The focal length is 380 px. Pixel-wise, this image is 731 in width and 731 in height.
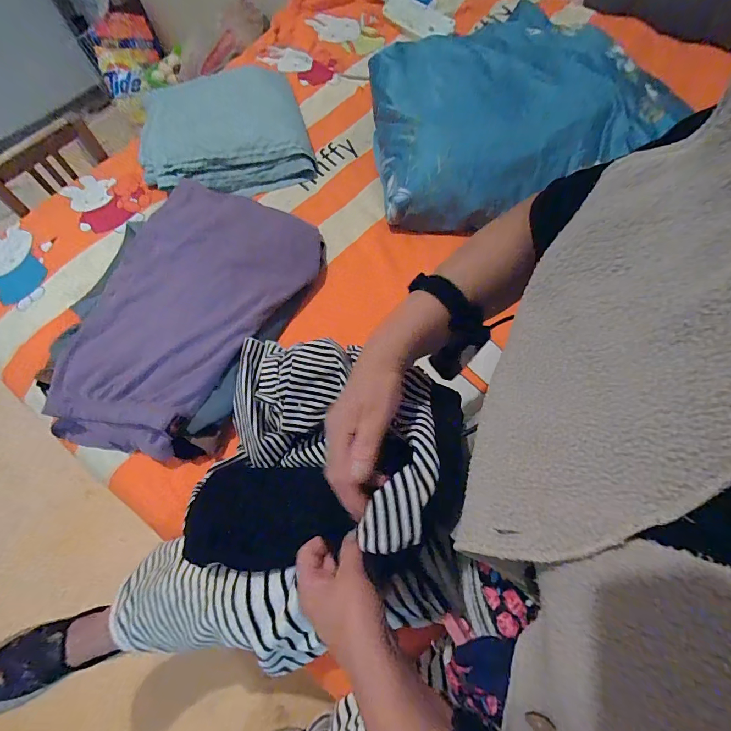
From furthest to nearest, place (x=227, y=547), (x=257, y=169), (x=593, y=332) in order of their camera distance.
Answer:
1. (x=257, y=169)
2. (x=227, y=547)
3. (x=593, y=332)

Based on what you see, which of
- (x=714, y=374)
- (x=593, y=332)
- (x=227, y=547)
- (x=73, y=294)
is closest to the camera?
(x=714, y=374)

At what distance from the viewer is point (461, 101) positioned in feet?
2.119

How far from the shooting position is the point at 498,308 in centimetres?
38.8

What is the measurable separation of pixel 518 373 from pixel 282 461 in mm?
339

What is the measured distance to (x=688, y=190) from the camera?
0.652ft

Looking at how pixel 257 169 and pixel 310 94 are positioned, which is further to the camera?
pixel 310 94

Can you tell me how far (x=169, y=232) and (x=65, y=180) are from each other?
1.601 feet

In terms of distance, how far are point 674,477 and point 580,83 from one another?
2.376 ft

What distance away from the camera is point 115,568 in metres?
0.858

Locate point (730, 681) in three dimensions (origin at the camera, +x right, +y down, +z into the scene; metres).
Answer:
(0.132, 0.114, 0.137)

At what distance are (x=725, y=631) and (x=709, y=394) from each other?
91 mm

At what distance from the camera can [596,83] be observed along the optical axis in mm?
625

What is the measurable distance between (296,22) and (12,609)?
5.219ft

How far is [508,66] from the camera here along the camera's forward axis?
665 millimetres

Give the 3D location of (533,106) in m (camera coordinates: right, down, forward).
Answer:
(0.279, -0.429, 0.629)

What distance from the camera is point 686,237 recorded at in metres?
0.194

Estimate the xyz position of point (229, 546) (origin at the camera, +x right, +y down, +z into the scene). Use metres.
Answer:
(-0.149, 0.199, 0.417)

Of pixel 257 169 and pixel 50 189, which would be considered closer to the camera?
pixel 257 169

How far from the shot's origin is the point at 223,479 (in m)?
0.511

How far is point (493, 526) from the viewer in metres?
0.215

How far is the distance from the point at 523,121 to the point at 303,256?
1.391 feet

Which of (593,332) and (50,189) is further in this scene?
(50,189)
